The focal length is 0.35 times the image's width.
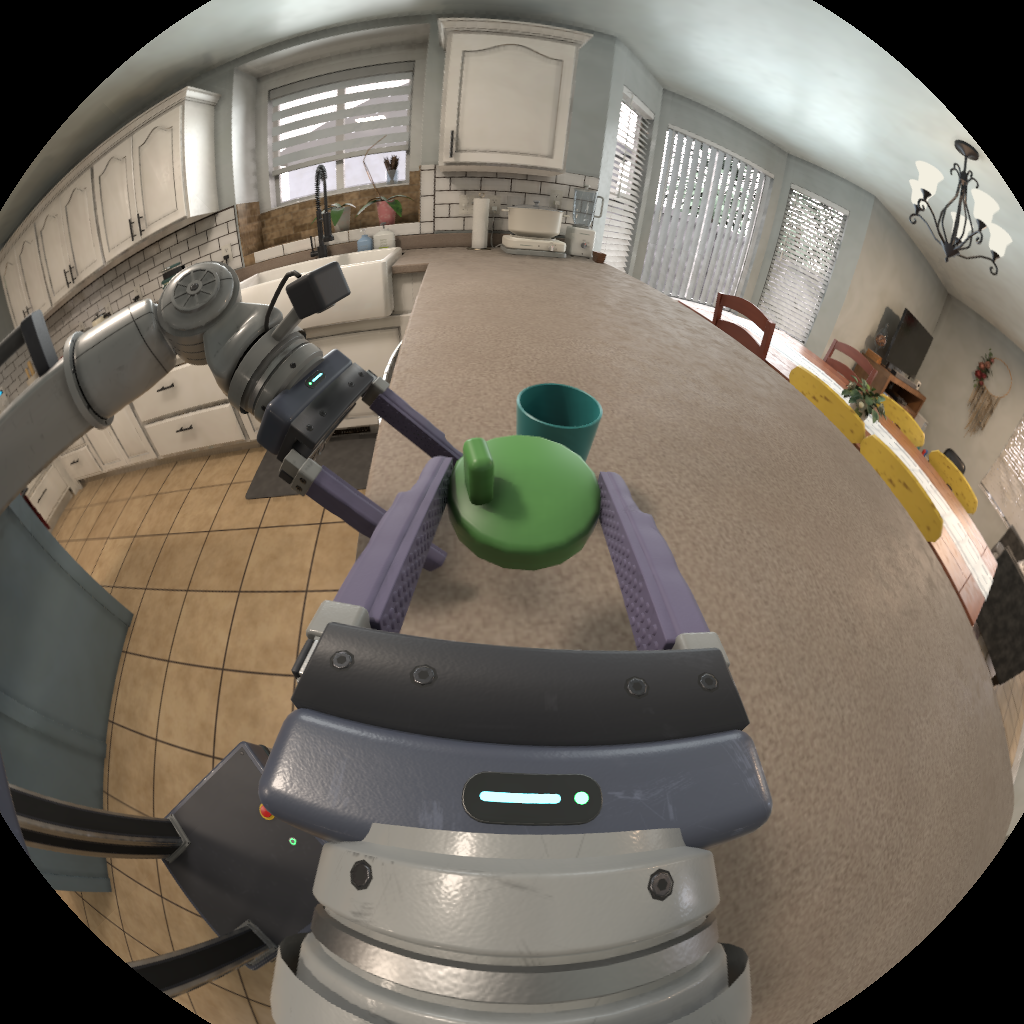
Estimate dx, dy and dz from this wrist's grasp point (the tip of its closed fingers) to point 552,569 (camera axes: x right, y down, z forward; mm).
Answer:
(25, 59, 102)

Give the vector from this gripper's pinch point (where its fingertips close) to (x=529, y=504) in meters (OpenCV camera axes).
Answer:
(0.001, 0.012, -0.023)

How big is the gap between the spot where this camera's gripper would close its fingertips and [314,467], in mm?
122

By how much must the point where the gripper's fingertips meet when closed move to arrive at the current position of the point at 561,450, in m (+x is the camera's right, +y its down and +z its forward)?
(0.018, -0.014, 0.002)

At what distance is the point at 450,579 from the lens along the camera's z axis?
257 mm

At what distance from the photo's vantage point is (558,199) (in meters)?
1.410

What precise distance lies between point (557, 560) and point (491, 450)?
0.196ft

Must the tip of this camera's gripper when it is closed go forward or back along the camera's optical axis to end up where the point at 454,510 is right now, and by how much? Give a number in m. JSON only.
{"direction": "back", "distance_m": 0.021}

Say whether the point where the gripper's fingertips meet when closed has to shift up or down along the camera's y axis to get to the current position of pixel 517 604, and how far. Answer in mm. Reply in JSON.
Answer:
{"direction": "down", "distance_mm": 81}

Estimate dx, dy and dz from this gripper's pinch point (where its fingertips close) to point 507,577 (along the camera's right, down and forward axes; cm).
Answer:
(-1.0, 6.4, 9.5)

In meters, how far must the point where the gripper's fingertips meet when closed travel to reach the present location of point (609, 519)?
0.046

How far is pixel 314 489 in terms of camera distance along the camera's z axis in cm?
18.7

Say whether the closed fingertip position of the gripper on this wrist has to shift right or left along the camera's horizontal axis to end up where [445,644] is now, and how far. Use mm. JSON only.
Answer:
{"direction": "left", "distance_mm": 18}

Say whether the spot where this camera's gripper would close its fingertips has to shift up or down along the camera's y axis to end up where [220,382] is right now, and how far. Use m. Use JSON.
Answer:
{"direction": "up", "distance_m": 0.067}

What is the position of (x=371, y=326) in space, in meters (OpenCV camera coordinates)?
(-0.610, -0.805, 1.329)

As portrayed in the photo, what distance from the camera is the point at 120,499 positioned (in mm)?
1372

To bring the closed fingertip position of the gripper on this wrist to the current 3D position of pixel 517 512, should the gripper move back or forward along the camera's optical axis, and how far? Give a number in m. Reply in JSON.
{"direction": "back", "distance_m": 0.025}

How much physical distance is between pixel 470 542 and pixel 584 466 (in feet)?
0.210

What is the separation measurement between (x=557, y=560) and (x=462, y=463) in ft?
0.199

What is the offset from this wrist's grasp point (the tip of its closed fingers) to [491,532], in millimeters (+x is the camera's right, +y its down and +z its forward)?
(-14, 23, -29)
